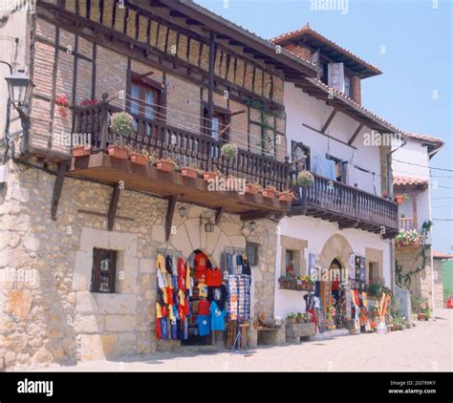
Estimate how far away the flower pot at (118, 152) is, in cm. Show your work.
Edge pixels: (107, 150), (129, 154)
True size ~ 36.5 cm
Size in pixels = sqrt((129 - 107)**2 + (154 - 150)**2) = 22 px
Focal length ~ 600 px
Distance = focal length * true size / size in pixels = 600 * 36.5 / 22 = 995.5 cm
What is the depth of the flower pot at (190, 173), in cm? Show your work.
Edge pixels: (180, 171), (197, 174)
True size ~ 32.5 cm
Size in pixels = sqrt((197 - 180)**2 + (174 - 171)**2) = 17 px
Distance = focal length * true size / size in pixels = 600 * 32.5 / 17 = 1147.1 cm
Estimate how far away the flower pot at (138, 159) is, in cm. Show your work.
Edge pixels: (129, 156), (148, 161)
True size ~ 34.5 cm
Size in pixels = sqrt((148 - 129)**2 + (161 - 156)**2) = 20 px
Distance = focal length * true size / size in pixels = 600 * 34.5 / 20 = 1035.0 cm
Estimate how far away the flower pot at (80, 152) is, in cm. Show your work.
Edge pixels: (71, 152), (91, 149)
True size ~ 33.9 cm
Size in pixels = sqrt((91 - 71)**2 + (152 - 149)**2) = 20 px
Distance = focal length * true size / size in pixels = 600 * 33.9 / 20 = 1017.0 cm
